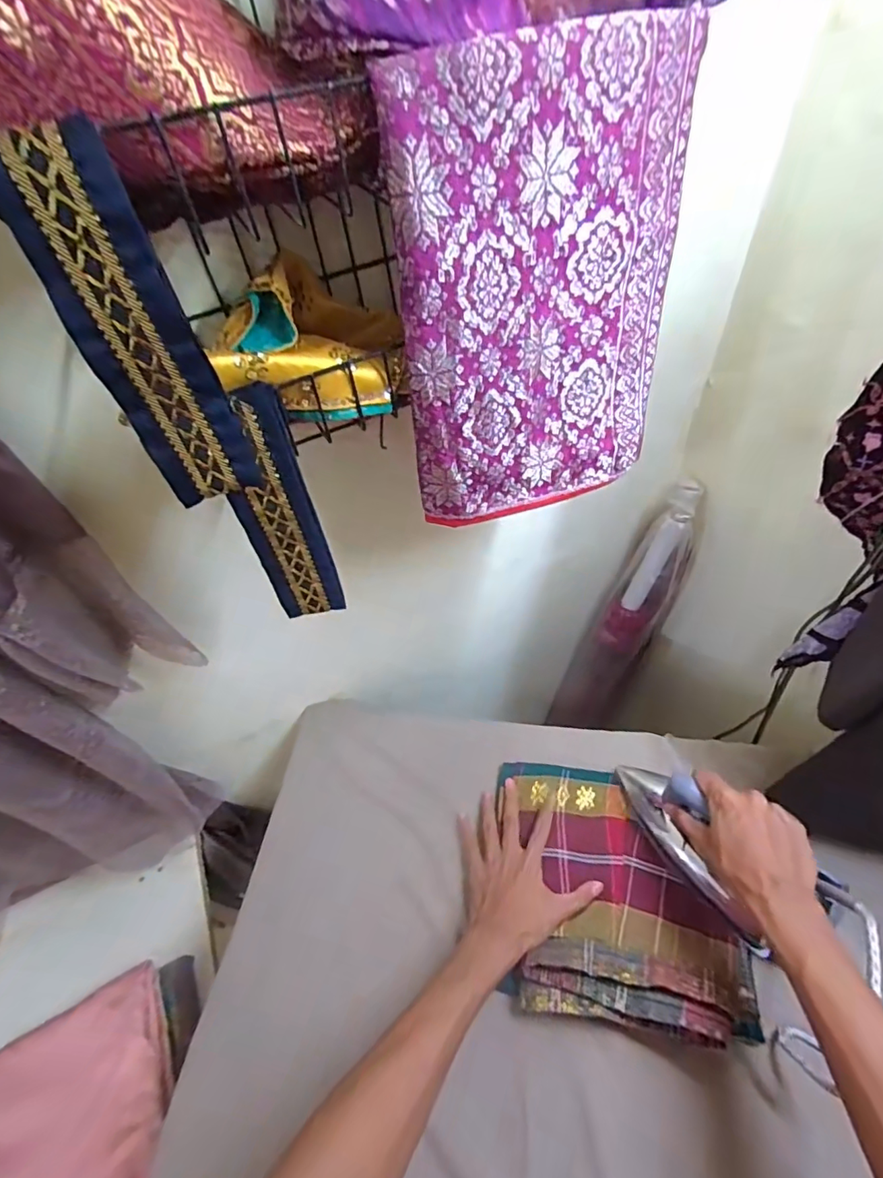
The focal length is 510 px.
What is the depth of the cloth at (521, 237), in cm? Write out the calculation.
Edges: (544, 25), (544, 506)
Physical span ≈ 34.7 cm
Apparent span = 506 - 25 = 481 px
Distance = focal length · physical span / apparent span = 510 · 34.7 / 481 = 36.8 cm
